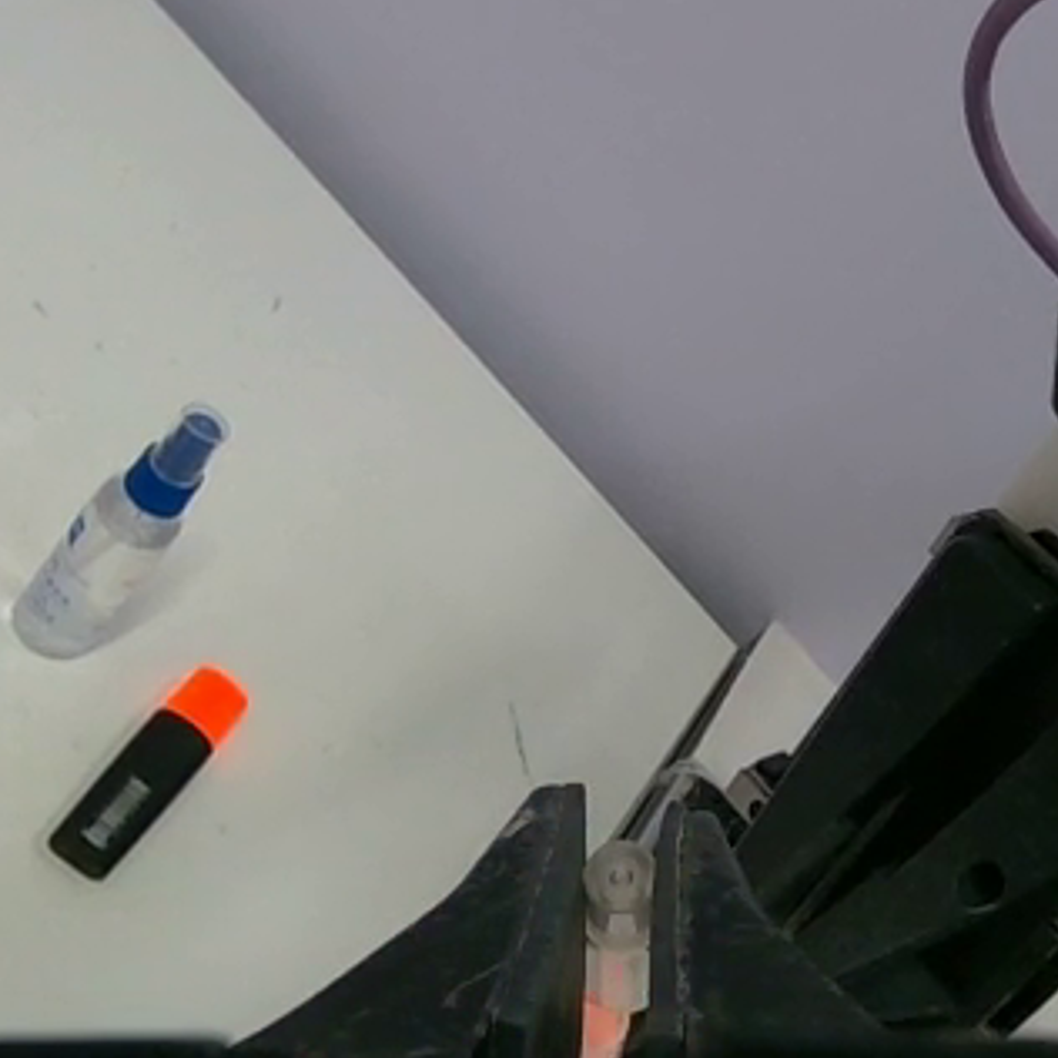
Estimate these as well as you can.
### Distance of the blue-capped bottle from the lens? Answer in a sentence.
The distance between the lens and the blue-capped bottle is 18.3 inches.

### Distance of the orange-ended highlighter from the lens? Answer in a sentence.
The distance between the lens and the orange-ended highlighter is 20.7 inches.

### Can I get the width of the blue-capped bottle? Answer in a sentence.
Edge to edge, the blue-capped bottle spans 1.2 inches.

